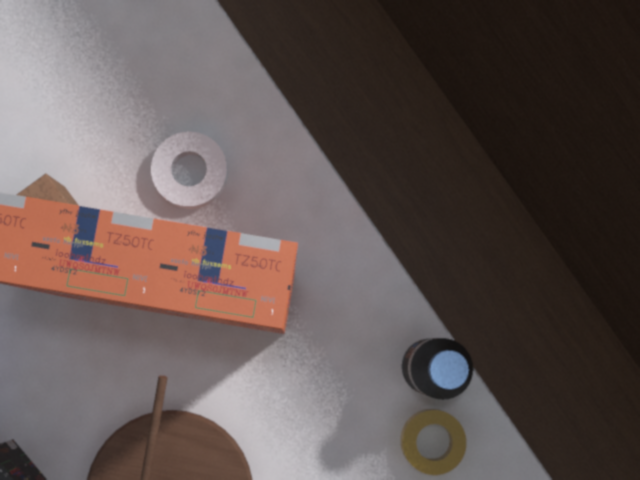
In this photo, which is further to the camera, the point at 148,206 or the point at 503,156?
the point at 503,156

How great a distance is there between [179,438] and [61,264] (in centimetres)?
31.0

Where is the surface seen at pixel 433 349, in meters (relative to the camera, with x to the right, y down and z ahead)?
(0.092, 0.089, 0.855)

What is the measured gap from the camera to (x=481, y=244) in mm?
1771

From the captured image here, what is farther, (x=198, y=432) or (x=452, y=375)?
(x=198, y=432)

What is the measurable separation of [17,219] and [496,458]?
49.5 centimetres

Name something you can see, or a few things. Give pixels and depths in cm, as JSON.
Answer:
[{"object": "box", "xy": [146, 263], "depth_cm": 66.0}]

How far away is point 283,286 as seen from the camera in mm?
661

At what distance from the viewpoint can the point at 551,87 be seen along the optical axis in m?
1.338

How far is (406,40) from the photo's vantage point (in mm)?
1800

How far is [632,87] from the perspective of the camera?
1.130 m

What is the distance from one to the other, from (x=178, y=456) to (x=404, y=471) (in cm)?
20.1

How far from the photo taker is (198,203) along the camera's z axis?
3.077 ft

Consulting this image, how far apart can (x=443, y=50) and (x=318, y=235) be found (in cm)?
77.5

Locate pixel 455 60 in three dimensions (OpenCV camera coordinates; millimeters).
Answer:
(210, -278, 1625)

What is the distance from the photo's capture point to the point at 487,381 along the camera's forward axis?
1.749m

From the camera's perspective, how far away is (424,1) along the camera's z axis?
1.583 meters

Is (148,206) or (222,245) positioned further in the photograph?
(148,206)
